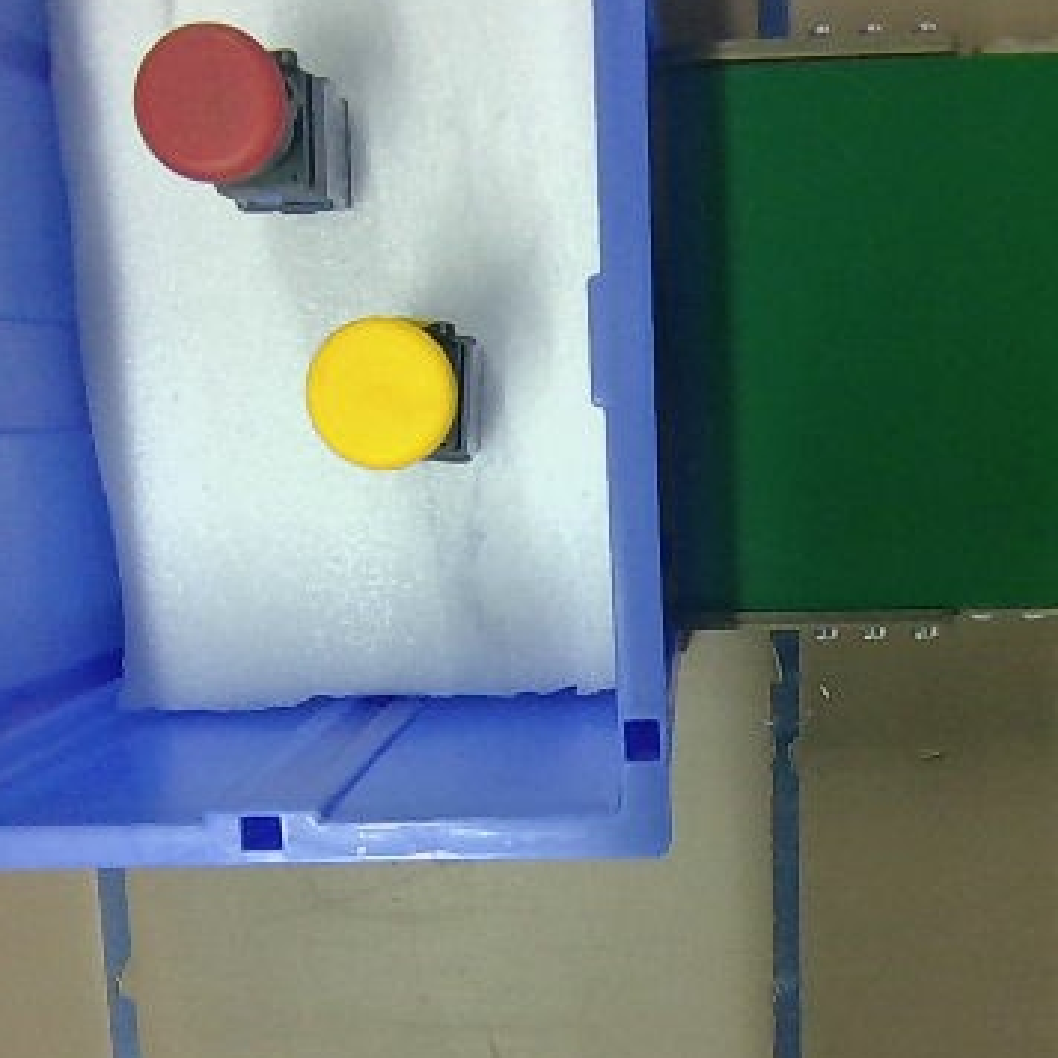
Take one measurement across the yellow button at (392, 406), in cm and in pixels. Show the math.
Actual span ≈ 3.7 cm
Edge pixels: (392, 319), (392, 468)
Span in pixels = 468 − 319 = 149 px
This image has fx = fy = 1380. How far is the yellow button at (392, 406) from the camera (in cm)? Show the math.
Distance = focal length × actual span / span in pixels = 1380 × 3.7 / 149 = 34.3 cm
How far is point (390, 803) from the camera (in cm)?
35.1
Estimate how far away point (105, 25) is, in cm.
41.5
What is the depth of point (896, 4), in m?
0.43
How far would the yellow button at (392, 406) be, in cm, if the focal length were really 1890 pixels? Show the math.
Distance = focal length × actual span / span in pixels = 1890 × 3.7 / 149 = 46.9 cm
